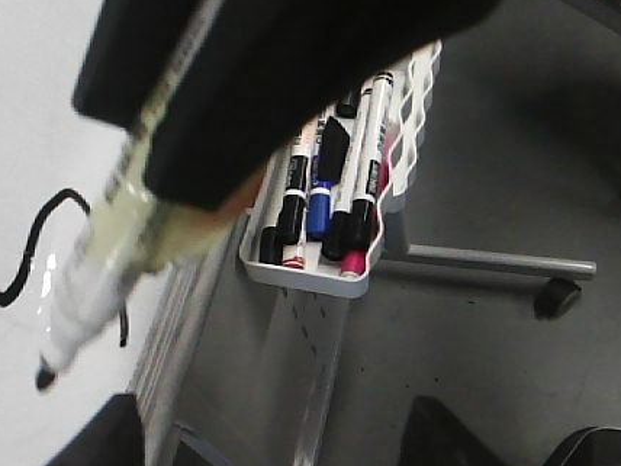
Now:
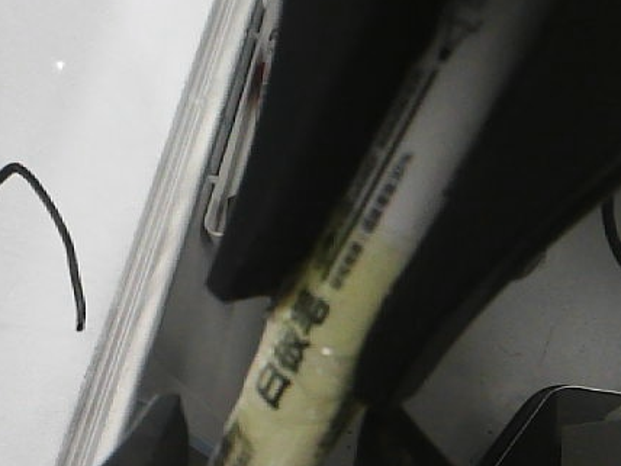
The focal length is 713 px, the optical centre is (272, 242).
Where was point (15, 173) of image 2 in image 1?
[68, 198]
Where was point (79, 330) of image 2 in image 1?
[121, 346]
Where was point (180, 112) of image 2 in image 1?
hidden
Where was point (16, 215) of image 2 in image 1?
[68, 237]
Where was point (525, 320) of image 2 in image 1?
[560, 359]
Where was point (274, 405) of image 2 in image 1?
moved
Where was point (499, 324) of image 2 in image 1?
[533, 363]
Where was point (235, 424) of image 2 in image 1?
moved
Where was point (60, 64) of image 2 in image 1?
hidden
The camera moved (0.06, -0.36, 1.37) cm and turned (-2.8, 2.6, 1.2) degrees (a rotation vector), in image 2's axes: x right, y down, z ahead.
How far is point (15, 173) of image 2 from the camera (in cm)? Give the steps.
In image 1: (68, 198)
Lens distortion: small
Without the rotation = (68, 198) rotated by (2.8, -2.6, -1.2) degrees = (30, 167)
Disparity in x = 30 - 15 = 15 px
Pixels from centre = 30 - 272 = -242 px
Depth = (focal length × move right - pixels from centre × move ahead) / disparity = (713 × 0.06 - (-242) × 1.37) / 15 = (42.78 - (-331.54)) / 15 = 374.32 / 15 = 25.0 cm
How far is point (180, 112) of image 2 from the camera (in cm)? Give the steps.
In image 1: hidden, so can't triangulate
Depth ≈ 30.1 cm
